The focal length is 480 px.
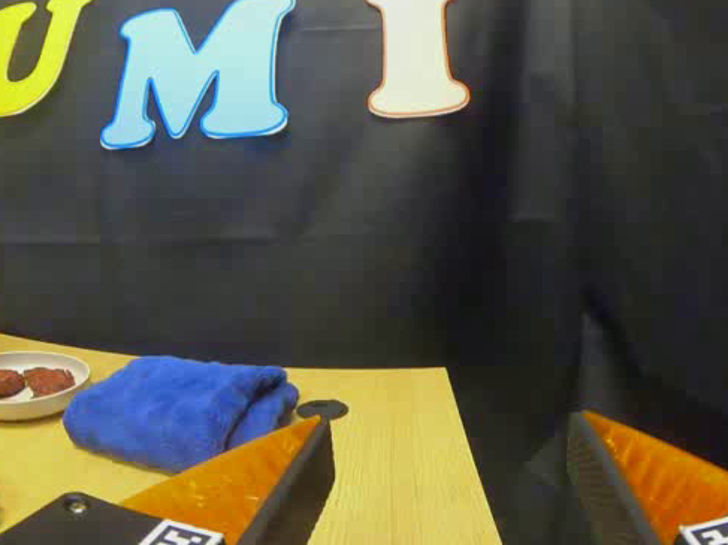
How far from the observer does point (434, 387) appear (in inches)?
24.65

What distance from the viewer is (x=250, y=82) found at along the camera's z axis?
0.70m

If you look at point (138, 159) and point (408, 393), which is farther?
point (138, 159)

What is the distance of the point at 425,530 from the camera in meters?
0.29

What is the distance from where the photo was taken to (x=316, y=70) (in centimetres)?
69.9

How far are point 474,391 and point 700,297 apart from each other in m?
0.41

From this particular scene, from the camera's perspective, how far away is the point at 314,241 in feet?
2.41

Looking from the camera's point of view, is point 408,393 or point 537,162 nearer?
point 408,393

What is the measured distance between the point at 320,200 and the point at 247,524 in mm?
664

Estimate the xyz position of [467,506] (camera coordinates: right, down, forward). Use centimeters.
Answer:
(6.9, 21.2, 32.6)

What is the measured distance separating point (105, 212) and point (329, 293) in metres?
0.41

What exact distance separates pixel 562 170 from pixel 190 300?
645mm

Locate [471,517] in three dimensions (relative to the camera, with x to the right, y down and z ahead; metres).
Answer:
(0.069, 0.213, 0.308)

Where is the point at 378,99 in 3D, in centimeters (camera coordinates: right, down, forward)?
(1.7, -30.7, 70.5)

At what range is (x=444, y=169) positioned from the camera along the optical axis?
2.379 ft

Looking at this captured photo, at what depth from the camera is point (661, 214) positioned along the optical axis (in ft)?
1.75

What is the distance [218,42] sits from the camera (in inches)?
27.14

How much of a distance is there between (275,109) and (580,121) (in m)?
0.50

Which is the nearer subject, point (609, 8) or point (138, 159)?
point (609, 8)

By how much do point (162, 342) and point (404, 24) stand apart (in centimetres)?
71.9

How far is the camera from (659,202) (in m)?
0.53
